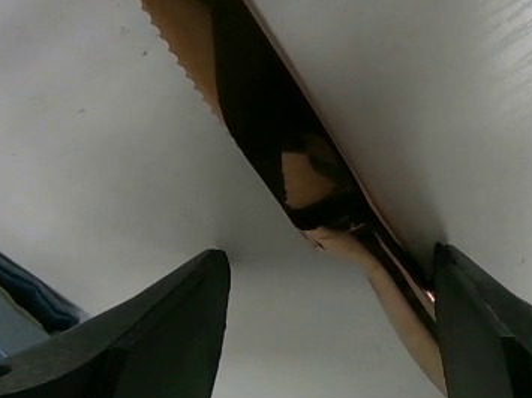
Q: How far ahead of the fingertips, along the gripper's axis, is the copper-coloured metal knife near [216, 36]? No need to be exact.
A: 14 millimeters
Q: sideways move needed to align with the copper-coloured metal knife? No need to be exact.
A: left by 21 millimeters
